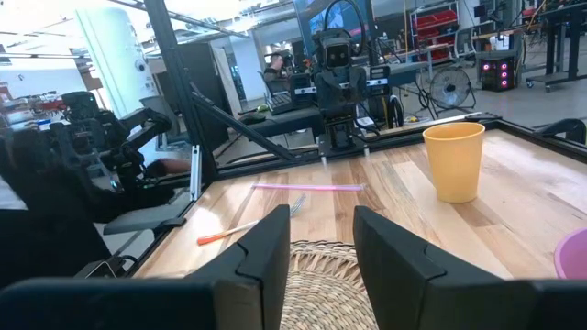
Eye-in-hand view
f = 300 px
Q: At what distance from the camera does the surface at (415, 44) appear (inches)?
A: Approximately 168.9 inches.
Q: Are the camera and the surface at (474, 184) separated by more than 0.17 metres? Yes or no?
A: Yes.
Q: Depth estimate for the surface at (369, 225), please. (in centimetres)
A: Approximately 8.8 centimetres.
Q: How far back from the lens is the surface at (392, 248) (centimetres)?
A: Approximately 7.3 centimetres.
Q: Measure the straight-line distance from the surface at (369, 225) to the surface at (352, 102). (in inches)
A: Approximately 25.3 inches.
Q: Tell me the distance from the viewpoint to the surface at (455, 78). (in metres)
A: Approximately 3.589 metres.
